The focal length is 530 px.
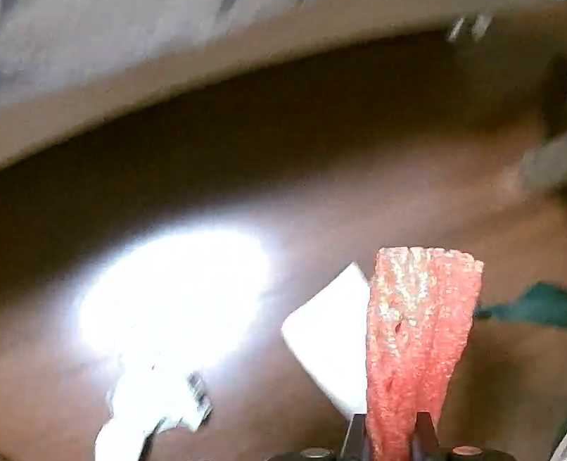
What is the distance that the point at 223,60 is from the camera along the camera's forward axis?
0.302m

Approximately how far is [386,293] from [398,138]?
16.50 inches

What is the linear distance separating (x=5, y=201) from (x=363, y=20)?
375 millimetres

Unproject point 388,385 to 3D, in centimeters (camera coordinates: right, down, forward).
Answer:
(2.6, 3.9, 12.7)

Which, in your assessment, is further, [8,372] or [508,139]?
[508,139]

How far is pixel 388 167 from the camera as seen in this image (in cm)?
52.3

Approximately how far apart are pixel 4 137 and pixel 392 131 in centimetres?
38.1

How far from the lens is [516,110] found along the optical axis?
0.559 metres

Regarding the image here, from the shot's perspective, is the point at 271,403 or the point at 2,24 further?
the point at 271,403

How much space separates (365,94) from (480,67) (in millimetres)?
151

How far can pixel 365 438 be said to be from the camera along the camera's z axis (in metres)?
0.118

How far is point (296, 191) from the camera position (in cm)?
50.7

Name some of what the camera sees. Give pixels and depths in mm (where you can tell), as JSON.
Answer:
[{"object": "red foam net sleeve", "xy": [416, 326]}, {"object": "white paper scrap", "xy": [325, 340], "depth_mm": 474}]

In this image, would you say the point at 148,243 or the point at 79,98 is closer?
the point at 79,98

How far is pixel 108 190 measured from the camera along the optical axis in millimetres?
487

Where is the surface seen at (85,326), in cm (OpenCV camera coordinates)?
(-18.6, 8.2, 46.2)

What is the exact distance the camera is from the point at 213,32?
0.842 ft

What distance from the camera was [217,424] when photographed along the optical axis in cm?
45.2
